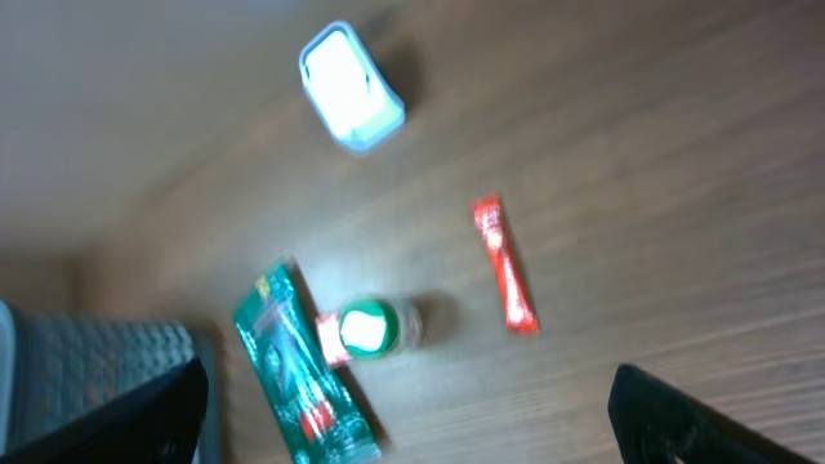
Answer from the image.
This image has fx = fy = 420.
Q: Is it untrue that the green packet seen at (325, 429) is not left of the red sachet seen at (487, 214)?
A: yes
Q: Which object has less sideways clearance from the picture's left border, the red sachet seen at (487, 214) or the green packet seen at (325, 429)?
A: the green packet
